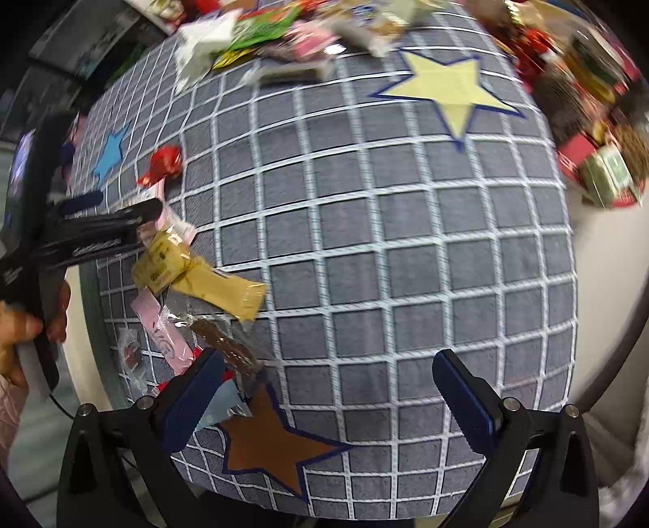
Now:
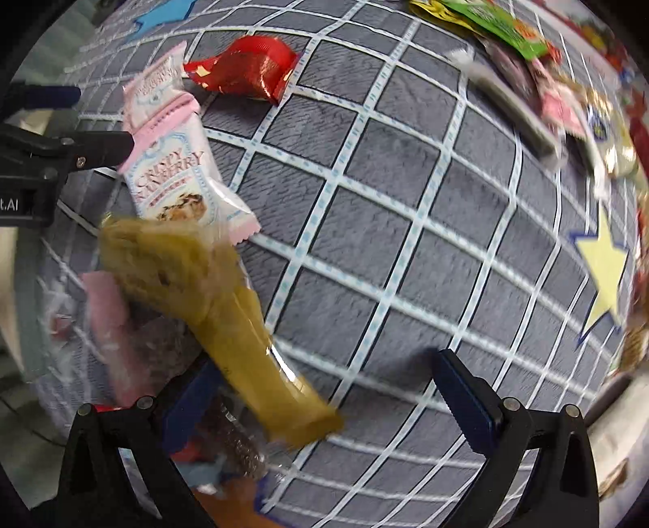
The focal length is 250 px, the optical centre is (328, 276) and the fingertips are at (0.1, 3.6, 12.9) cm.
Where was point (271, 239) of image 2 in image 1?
[204, 225]
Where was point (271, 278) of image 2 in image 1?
[210, 241]
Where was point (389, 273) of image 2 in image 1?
[256, 203]
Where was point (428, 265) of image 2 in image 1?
[273, 185]
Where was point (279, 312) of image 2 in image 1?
[220, 254]
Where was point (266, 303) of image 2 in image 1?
[213, 253]
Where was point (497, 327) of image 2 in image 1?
[342, 184]
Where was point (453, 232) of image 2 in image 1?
[278, 162]
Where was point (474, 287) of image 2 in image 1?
[307, 175]
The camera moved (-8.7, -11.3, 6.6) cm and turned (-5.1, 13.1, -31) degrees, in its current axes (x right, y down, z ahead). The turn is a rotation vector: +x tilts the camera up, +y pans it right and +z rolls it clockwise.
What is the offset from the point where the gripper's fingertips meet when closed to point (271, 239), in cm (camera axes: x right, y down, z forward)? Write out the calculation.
Same point in image 1: (204, 225)
Lens distortion: too large to triangulate
Estimated depth ≈ 11.3 cm
Right of the camera = (x − centre x) × depth ÷ focal length = (271 − 328) × 11.3 ÷ 250 = -2.6 cm
Down from the camera = (y − centre y) × depth ÷ focal length = (239 − 276) × 11.3 ÷ 250 = -1.7 cm
From the fingertips = (right, down, depth) − fingertips = (-2.6, -1.7, 11.3) − (0.1, 3.6, 12.9) = (-2.7, -5.3, -1.6) cm
Would closing now pinch that exact spot? no
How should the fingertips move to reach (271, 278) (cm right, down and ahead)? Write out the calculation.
Same point in image 1: (210, 241)
Lens distortion: too large to triangulate
Estimated depth ≈ 11.5 cm
Right of the camera = (x − centre x) × depth ÷ focal length = (271 − 328) × 11.5 ÷ 250 = -2.6 cm
Down from the camera = (y − centre y) × depth ÷ focal length = (278 − 276) × 11.5 ÷ 250 = 0.1 cm
From the fingertips = (right, down, depth) − fingertips = (-2.6, 0.1, 11.5) − (0.1, 3.6, 12.9) = (-2.7, -3.5, -1.4) cm
Would closing now pinch that exact spot? no
